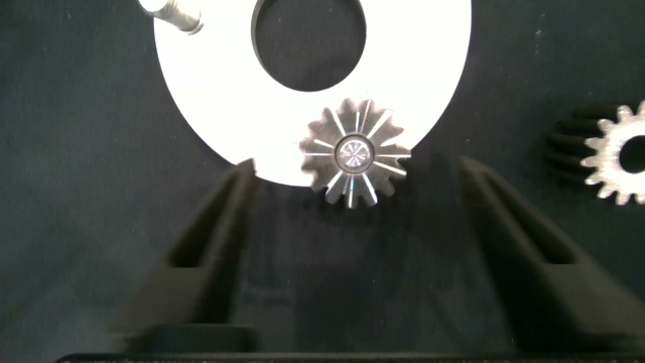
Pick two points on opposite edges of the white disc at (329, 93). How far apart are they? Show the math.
Actual size ≈ 12.8 cm
Endpoints: (171, 93), (453, 93)
Apparent size = 453 - 171 = 282 px
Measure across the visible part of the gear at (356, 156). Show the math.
Actual size ≈ 3.7 cm
Endpoints: (333, 110), (377, 199)
Apparent size = sqrt((377 - 333)^2 + (199 - 110)^2) = 99 px
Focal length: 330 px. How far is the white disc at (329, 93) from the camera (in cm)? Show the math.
Distance = focal length * actual size / apparent size = 330 * 12.8 / 282 = 15.0 cm
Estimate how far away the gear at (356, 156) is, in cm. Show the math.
Distance = focal length * actual size / apparent size = 330 * 3.7 / 99 = 12.3 cm
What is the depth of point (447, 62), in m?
0.14
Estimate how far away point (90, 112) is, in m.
0.16
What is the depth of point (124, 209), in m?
0.17
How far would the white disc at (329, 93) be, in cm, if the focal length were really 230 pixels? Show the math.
Distance = focal length * actual size / apparent size = 230 * 12.8 / 282 = 10.4 cm
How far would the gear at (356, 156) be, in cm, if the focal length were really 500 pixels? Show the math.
Distance = focal length * actual size / apparent size = 500 * 3.7 / 99 = 18.7 cm
